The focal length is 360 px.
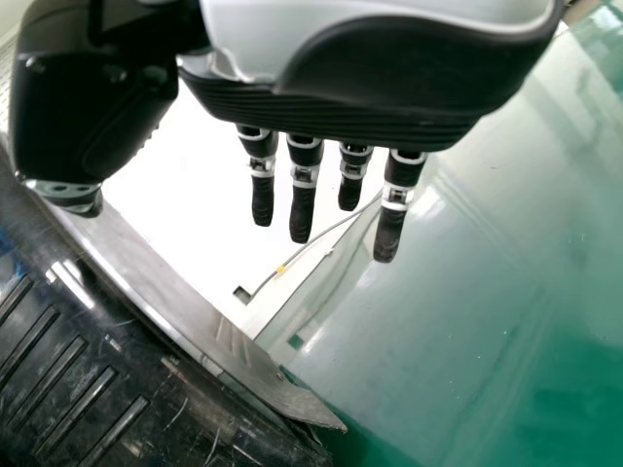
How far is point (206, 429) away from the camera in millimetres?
127

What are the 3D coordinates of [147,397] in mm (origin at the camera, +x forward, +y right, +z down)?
(123, -76, 67)

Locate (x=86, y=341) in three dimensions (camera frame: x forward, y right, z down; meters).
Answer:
(0.121, -0.101, 0.045)

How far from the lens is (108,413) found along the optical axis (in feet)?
0.382

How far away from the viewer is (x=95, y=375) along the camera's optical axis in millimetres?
119

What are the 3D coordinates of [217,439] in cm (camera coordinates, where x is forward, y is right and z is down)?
(12.7, -4.9, 8.5)

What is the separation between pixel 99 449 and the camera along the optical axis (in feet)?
0.363

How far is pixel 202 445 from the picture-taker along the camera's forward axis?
0.409ft

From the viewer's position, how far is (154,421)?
0.121 metres

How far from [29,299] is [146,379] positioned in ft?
0.198

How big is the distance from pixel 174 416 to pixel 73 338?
0.052 m

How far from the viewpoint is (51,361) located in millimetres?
113

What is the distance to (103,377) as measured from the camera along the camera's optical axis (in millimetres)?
119

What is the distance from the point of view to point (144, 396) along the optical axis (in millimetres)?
123

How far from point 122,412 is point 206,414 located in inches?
1.38
